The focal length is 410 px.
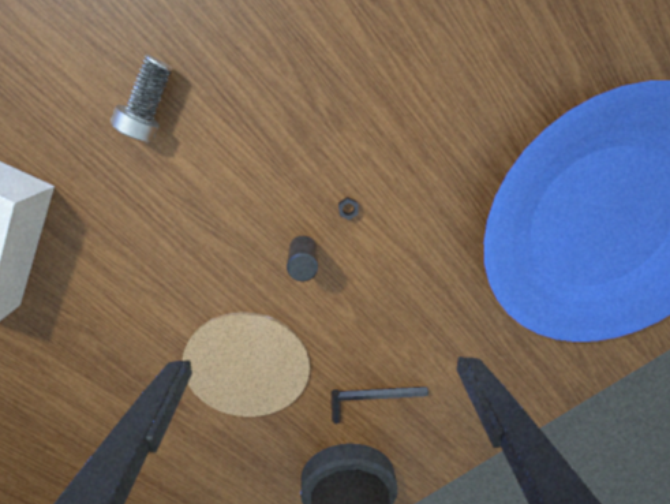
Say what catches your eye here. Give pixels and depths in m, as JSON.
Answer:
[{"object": "nut", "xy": [351, 213], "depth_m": 0.284}, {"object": "coaster", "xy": [247, 364], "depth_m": 0.328}, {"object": "hex key", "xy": [369, 395], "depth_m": 0.343}, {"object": "cylinder", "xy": [302, 258], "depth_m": 0.262}, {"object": "bolt", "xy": [142, 101], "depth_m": 0.236}, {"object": "plate", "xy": [622, 211], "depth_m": 0.295}]

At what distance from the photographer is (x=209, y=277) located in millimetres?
302

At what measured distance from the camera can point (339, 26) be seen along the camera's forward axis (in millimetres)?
245

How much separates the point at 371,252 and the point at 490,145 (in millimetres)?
106

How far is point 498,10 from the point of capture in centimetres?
24.7

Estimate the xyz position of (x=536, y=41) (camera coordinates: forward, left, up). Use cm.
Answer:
(25.4, -12.0, 12.5)

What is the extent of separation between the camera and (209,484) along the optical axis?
1.259 feet

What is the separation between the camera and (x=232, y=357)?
325 millimetres

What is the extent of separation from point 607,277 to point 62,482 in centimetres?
50.2

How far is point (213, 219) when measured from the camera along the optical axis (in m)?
0.28

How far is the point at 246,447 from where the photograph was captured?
0.37 m

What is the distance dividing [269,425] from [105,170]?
243 millimetres

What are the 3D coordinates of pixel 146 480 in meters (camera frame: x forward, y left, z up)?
(0.377, 0.177, -0.214)

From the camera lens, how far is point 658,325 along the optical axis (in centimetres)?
34.0
